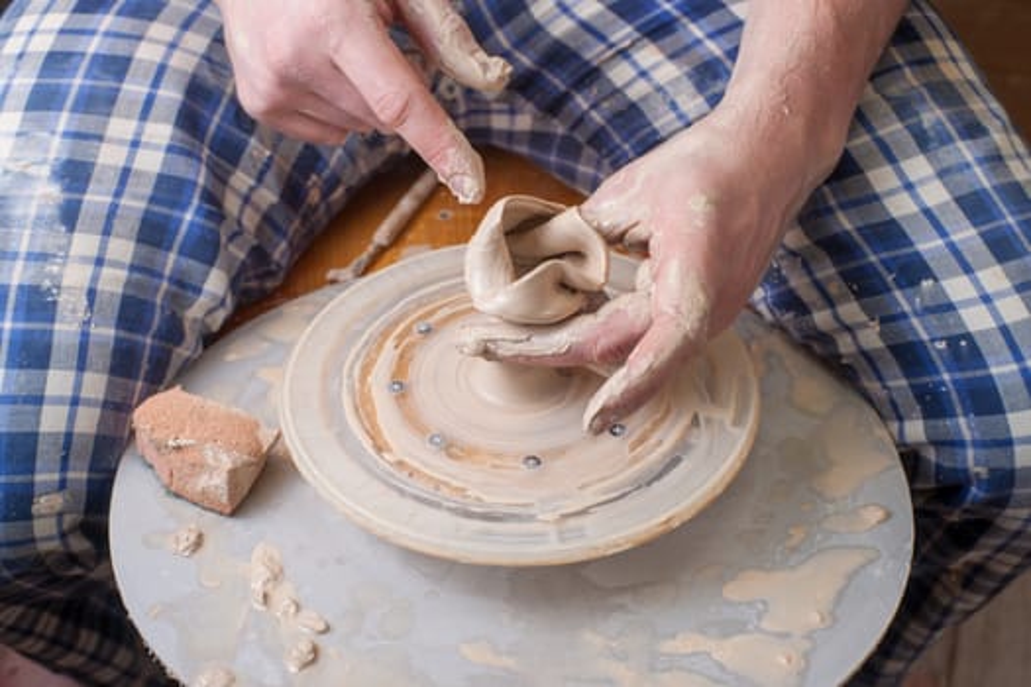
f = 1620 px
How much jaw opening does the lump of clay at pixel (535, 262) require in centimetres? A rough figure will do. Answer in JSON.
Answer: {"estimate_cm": 8}
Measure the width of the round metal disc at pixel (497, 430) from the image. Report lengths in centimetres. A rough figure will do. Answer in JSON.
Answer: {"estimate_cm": 27}
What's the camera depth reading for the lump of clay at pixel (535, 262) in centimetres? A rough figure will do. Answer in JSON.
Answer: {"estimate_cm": 94}
